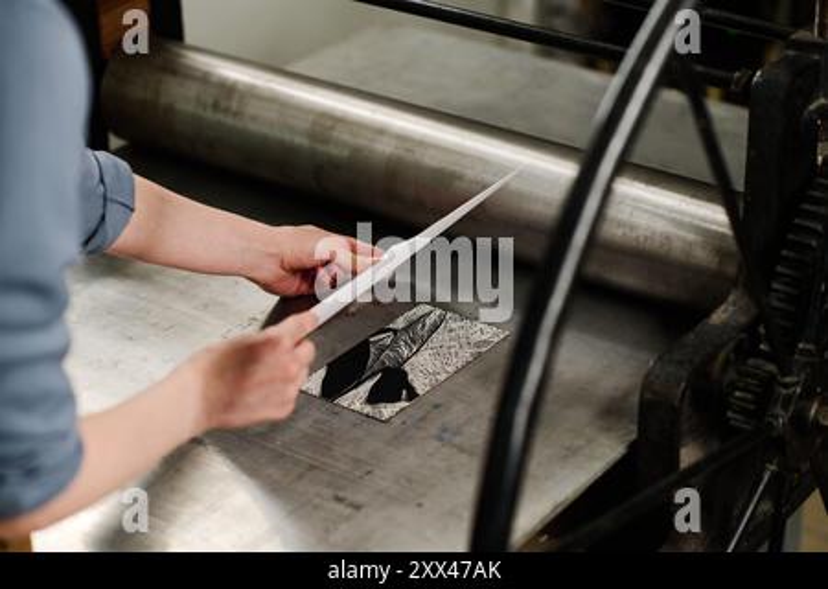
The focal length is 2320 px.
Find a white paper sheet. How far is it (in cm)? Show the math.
Position in the image: (398, 256)
Opposite edges: (317, 317), (519, 170)
Span in the image = sqrt((519 - 317)^2 + (317 - 170)^2) = 250 px
Actual span ≈ 25.2 cm
Depth = focal length * actual span / span in the image = 2320 * 25.2 / 250 = 233.9 cm
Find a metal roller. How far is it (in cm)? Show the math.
Position in the image: (413, 168)
Opposite edges: (109, 80), (733, 256)
Span in the image = sqrt((733 - 109)^2 + (256 - 80)^2) = 648 px
Actual span ≈ 76.4 cm
Depth = focal length * actual span / span in the image = 2320 * 76.4 / 648 = 273.5 cm
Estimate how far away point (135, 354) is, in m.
2.514
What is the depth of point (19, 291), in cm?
186.8
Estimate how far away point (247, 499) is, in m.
2.269
